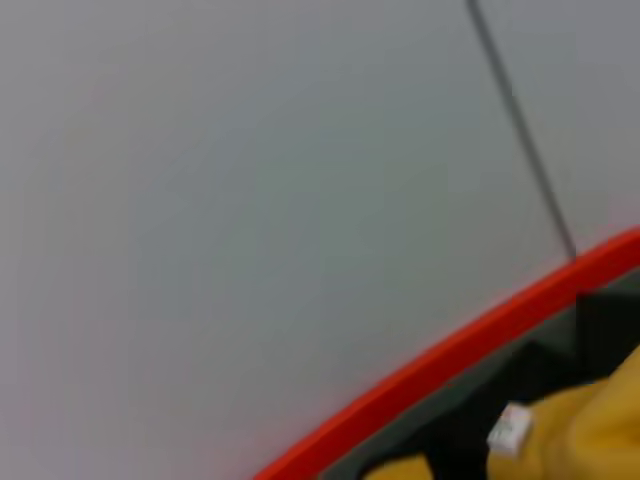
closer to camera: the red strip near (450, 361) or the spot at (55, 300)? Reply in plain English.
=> The spot at (55, 300) is nearer the lens.
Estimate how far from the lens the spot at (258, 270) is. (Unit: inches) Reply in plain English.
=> I'd estimate 16.8 inches.
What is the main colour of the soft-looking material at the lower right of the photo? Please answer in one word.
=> Yellow
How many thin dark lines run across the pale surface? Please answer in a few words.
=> One line
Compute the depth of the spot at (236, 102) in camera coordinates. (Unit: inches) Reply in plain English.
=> It's about 15.5 inches away.
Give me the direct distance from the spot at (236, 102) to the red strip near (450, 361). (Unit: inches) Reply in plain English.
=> ~10.2 inches
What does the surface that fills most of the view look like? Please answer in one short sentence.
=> It is a smooth, plain, pale grey surface.
